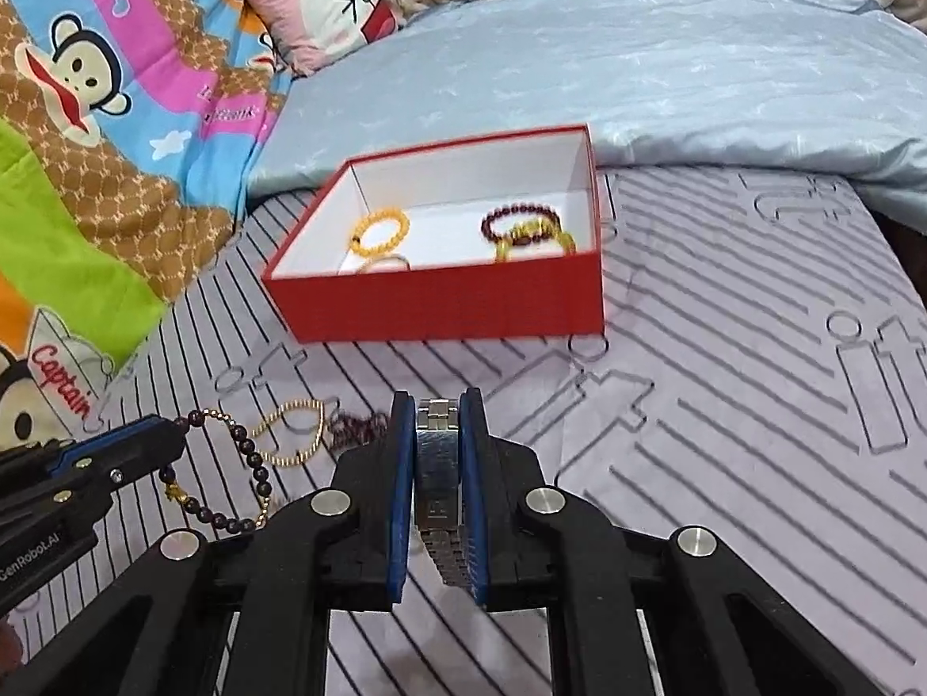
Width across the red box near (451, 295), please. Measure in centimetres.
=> 25.3cm.
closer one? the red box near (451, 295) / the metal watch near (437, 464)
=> The metal watch.
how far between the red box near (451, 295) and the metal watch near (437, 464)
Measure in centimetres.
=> 19.5cm.
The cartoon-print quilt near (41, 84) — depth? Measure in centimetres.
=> 41.3cm.
